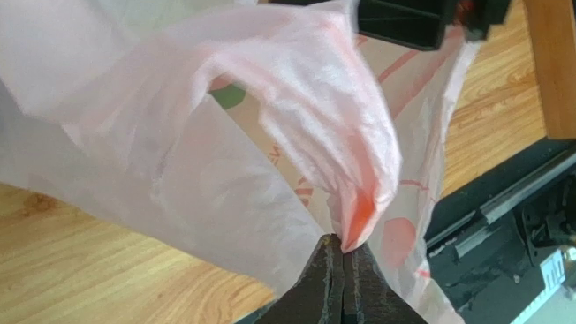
Give the depth of point (x=314, y=263) relative to the camera.
Answer:
12.1 cm.
What's the distance to point (x=336, y=91) from the camera position?
Answer:
13.2 cm.
Identify the one closer to the camera: point (x=142, y=294) or point (x=344, y=126).
Answer:
Point (x=344, y=126).
Compute the depth of point (x=351, y=195) in camera coordinates.
Answer:
13.4 cm.
So how far is point (x=351, y=195) from point (x=320, y=260)?
Answer:
2.0 cm.
From the camera, how far is point (x=320, y=260)?
Answer:
12.2 cm.
Please give distance of point (x=336, y=91) from point (x=214, y=309).
Answer:
26.7 cm.
